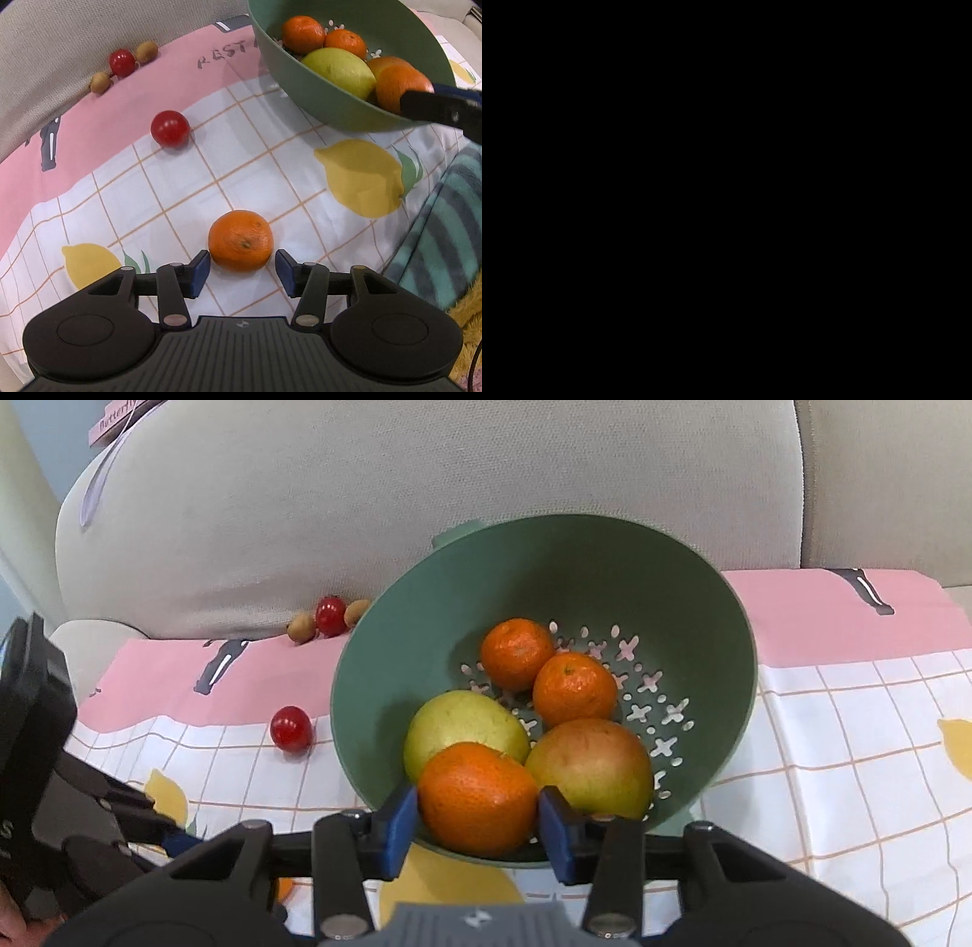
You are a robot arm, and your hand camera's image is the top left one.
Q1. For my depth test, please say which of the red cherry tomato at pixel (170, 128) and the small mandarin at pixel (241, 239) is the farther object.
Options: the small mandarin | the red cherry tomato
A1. the red cherry tomato

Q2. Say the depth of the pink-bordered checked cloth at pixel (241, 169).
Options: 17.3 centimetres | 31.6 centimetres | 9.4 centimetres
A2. 17.3 centimetres

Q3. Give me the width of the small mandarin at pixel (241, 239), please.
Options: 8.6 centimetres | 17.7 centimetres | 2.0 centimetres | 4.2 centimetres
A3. 4.2 centimetres

